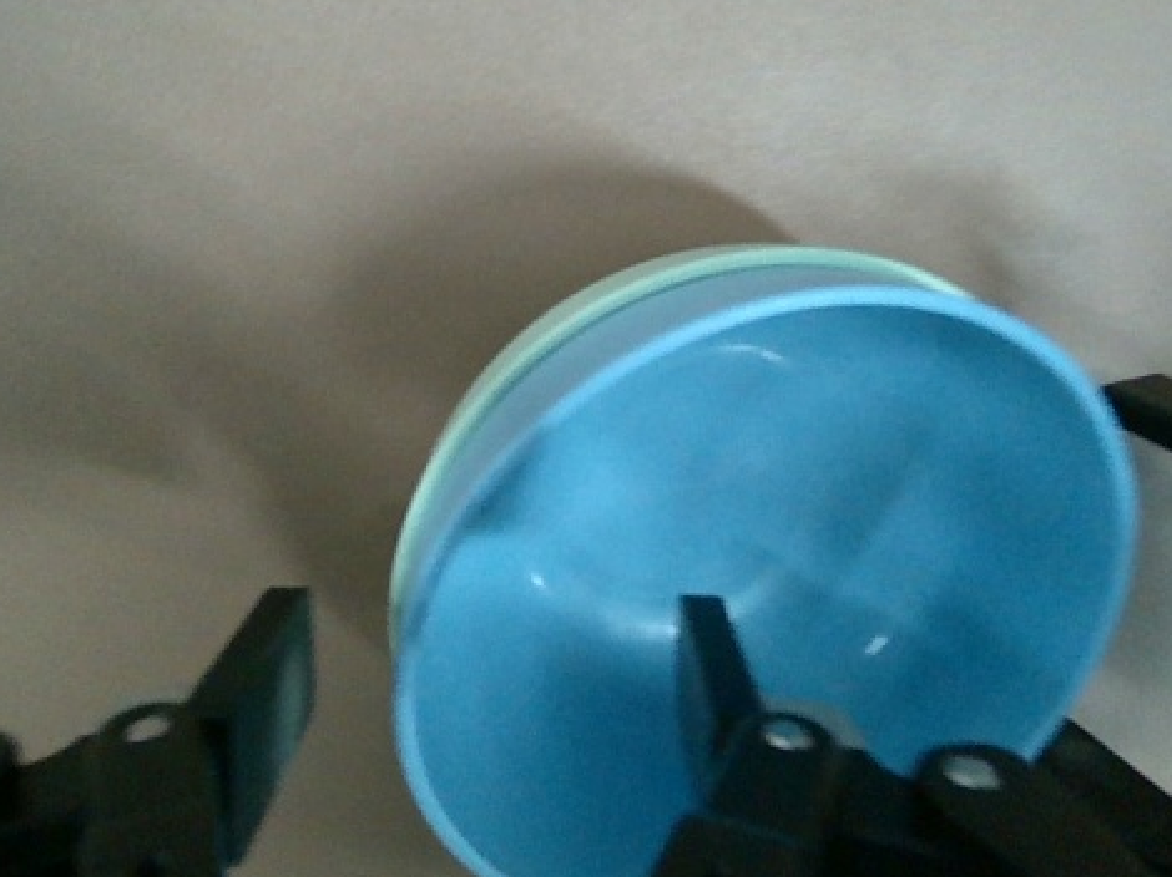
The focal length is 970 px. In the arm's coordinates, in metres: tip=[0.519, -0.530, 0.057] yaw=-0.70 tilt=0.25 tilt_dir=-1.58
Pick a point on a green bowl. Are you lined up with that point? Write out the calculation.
Green bowl: at (465, 412)
Where the gripper would land: (477, 579)
Offset right in the image ≈ -0.002 m
Offset up in the image ≈ 0.043 m
Image right, in the arm's axes = (cos(yaw), sin(yaw)) = (cos(-0.70), sin(-0.70)) = (0.765, -0.644)
Image up, in the arm's axes = (-sin(yaw), cos(yaw)) = (0.644, 0.765)
Move = offset right × image right + offset up × image up = -0.002 × (0.765, -0.644) + 0.043 × (0.644, 0.765) = (0.026, 0.034) m
New position = tip + move = (0.519, -0.530) + (0.026, 0.034) = (0.545, -0.496) m
Length of the move = √(0.026² + 0.034²) = 0.043 m
Lined up (within 0.02 m)? 0.043 ≥ 0.02, so no
